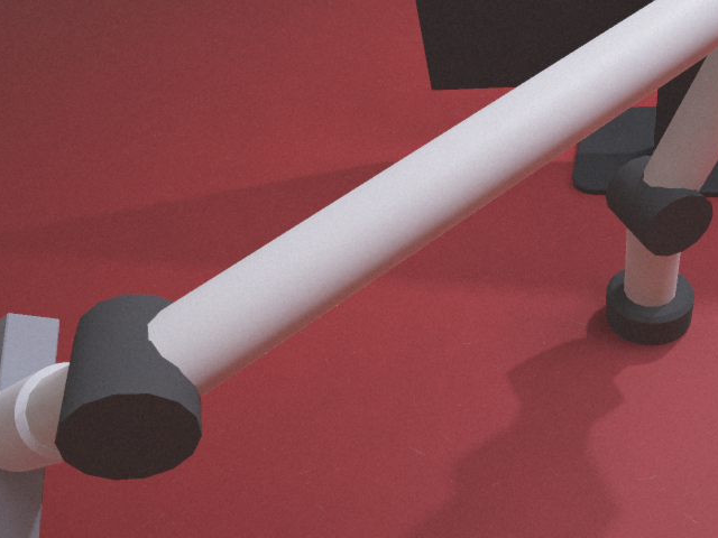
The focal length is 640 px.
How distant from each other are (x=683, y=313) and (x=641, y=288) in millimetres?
40

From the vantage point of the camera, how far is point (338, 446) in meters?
0.525

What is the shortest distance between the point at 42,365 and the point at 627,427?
40.2 cm

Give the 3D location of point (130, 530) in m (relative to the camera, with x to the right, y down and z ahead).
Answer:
(-0.179, 0.206, 0.516)

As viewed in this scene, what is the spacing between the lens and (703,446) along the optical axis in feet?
1.465

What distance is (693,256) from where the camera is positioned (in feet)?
1.904

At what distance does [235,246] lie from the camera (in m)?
0.767

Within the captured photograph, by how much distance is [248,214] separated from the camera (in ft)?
2.657

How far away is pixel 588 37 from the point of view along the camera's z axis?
0.644 metres

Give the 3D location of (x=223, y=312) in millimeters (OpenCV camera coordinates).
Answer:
(-55, 18, 266)

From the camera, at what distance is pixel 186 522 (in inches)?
20.02

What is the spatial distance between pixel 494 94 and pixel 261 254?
69.4 cm

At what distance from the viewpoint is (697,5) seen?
0.320 meters

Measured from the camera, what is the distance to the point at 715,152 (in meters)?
0.417

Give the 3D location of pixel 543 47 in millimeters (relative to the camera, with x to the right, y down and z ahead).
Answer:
(195, -235, 668)

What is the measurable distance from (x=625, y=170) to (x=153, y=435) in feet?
1.229
